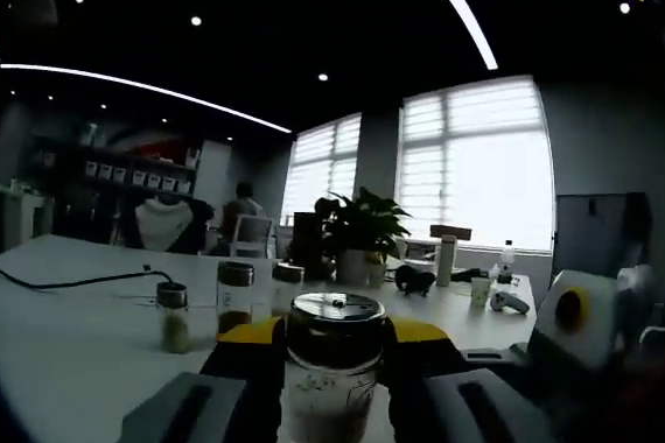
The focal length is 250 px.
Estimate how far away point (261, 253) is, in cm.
257.5
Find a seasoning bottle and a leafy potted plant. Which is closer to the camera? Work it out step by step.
Seasoning bottle: at (170, 293), depth ≈ 23.5 cm
Leafy potted plant: at (363, 224), depth ≈ 89.3 cm
Compare the depths: 23.5 < 89.3
Closer to the camera: seasoning bottle
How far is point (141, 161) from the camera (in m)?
3.551
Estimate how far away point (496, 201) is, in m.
1.892
